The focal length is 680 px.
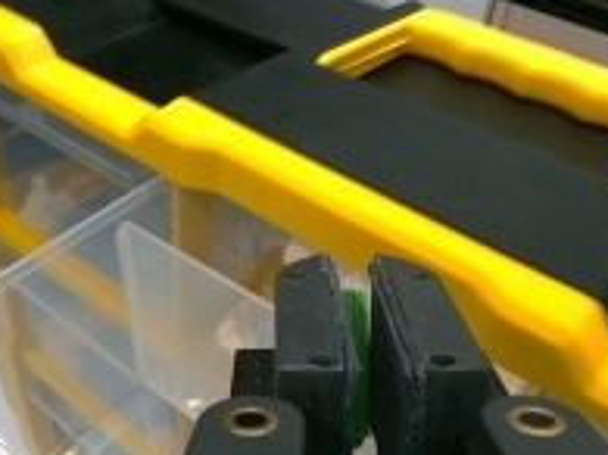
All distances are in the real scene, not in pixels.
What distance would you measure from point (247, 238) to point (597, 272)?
0.099m

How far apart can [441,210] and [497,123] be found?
86 mm

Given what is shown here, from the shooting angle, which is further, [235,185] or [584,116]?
[584,116]

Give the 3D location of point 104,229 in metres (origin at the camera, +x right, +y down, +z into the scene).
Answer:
(-0.055, 0.001, 0.186)

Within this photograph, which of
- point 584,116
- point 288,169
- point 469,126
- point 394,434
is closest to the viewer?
point 394,434

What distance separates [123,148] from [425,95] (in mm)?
111

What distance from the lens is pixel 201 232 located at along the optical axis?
0.206 metres

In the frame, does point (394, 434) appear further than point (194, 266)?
No

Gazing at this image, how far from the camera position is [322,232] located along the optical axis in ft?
0.565

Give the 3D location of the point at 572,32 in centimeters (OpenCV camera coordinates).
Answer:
(49.0, -35.5, 127.1)

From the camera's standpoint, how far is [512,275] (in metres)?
0.150

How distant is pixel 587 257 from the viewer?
0.158m

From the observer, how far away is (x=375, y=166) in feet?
0.591

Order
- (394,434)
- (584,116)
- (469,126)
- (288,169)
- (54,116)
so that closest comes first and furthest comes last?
(394,434) < (288,169) < (469,126) < (54,116) < (584,116)

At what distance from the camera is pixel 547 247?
0.159 meters

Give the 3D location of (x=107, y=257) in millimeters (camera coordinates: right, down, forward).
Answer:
(-56, 9, 192)

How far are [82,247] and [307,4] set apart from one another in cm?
14.9

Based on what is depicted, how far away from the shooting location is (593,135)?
0.239 metres

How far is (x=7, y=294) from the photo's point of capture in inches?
6.54

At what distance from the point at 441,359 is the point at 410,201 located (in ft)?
0.303

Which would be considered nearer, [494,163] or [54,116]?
[494,163]

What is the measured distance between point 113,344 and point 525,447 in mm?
168

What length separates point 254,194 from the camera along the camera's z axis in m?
0.182
